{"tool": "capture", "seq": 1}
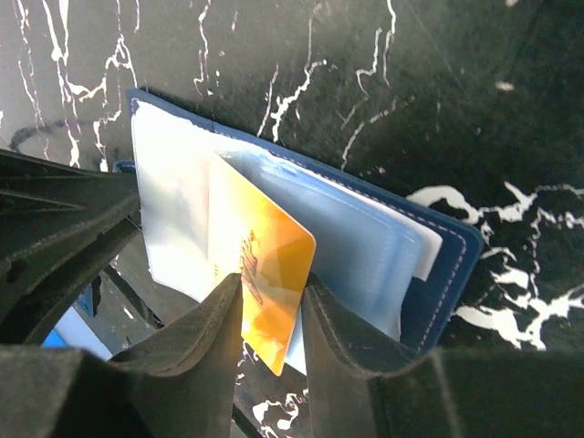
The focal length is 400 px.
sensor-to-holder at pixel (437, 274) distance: 11.7 cm
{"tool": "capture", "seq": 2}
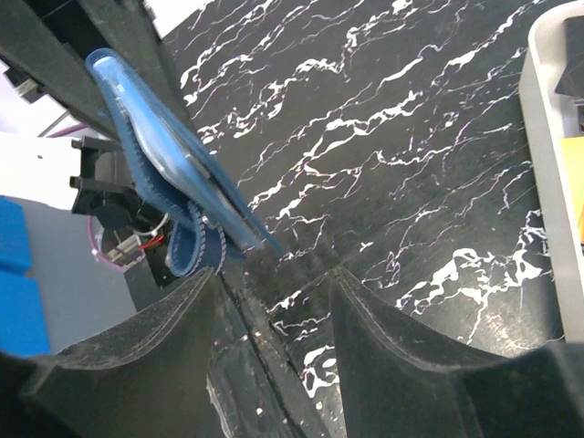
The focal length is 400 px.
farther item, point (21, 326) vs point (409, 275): point (21, 326)
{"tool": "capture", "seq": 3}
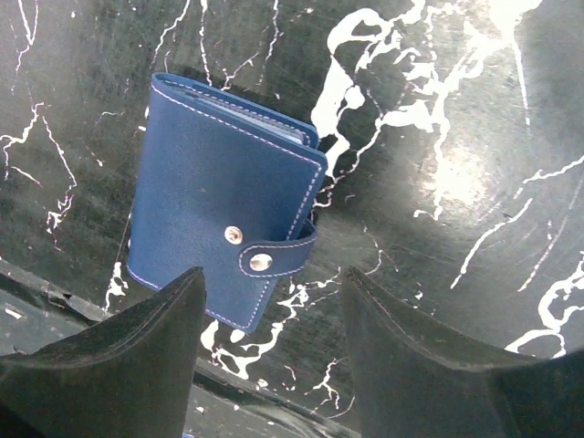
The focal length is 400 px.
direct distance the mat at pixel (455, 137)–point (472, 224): 4.1 cm
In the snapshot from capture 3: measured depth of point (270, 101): 16.5 cm
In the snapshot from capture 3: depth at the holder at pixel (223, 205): 17.0 cm
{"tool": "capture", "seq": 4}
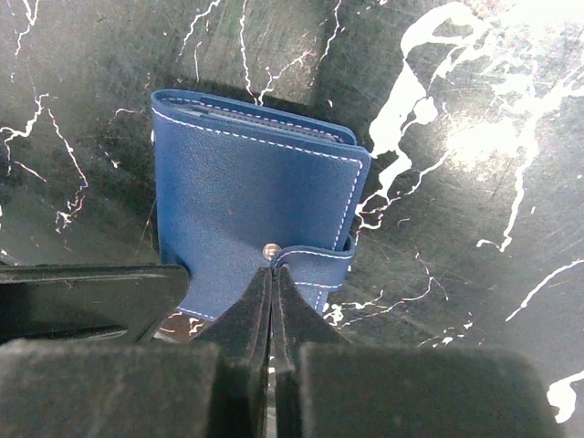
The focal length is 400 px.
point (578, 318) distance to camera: 16.5 cm
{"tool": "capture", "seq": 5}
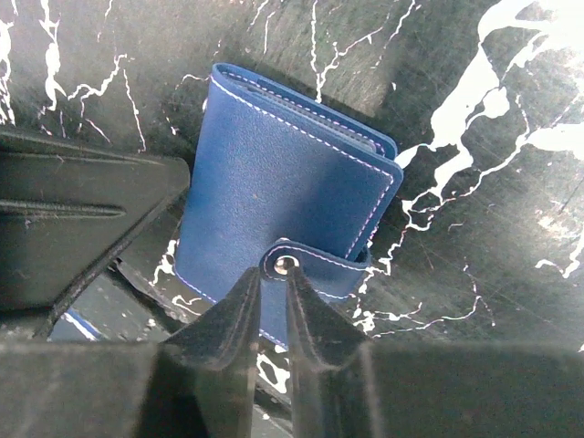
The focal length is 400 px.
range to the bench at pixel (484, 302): 15.4 cm
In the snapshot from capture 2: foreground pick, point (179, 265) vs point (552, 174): point (179, 265)
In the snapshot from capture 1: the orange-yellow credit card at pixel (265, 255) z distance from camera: 13.8 cm
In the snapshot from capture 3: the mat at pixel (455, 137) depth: 15.9 cm
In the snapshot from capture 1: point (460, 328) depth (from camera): 12.6 cm
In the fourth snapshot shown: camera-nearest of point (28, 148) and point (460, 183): point (460, 183)
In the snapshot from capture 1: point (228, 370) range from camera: 9.6 cm
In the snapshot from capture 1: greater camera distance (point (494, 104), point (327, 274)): point (327, 274)
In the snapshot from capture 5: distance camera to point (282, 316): 17.2 cm
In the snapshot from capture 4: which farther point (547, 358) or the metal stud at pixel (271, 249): point (547, 358)
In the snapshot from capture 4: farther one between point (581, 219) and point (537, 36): point (581, 219)
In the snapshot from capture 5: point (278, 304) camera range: 16.9 cm
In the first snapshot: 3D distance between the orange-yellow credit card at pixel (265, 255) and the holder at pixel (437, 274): 5.6 cm
